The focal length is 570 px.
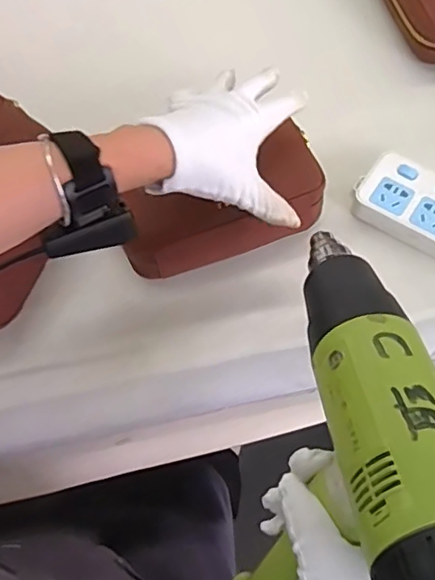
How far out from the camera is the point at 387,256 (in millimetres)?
531

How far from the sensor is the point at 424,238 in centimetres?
50.5

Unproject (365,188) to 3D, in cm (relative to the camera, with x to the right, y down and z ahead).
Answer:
(14.0, -9.7, 52.9)

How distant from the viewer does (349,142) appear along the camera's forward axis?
593 millimetres

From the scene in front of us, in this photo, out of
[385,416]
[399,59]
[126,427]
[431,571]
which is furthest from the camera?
[399,59]

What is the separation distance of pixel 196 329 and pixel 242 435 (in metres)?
0.135

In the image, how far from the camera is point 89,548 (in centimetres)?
52.3

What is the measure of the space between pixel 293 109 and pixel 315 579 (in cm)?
36.0

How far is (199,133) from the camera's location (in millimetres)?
432

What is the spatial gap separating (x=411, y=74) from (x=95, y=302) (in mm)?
434

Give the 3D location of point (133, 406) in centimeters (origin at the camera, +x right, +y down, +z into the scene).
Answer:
(-7.0, 9.8, 49.0)

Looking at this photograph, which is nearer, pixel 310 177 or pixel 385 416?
pixel 385 416

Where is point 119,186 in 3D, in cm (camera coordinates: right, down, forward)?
(-7.0, -7.4, 40.9)

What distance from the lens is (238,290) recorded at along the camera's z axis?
0.523 meters

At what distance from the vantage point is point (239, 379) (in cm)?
49.4

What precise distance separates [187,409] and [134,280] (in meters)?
0.129

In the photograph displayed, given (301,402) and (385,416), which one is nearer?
(385,416)

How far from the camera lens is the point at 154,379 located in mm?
497

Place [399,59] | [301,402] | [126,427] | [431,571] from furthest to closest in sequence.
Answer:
[399,59], [301,402], [126,427], [431,571]

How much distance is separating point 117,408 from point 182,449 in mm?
120

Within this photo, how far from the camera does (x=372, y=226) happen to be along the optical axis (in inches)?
21.12

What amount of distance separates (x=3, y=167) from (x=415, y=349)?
0.276 meters

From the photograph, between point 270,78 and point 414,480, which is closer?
point 414,480
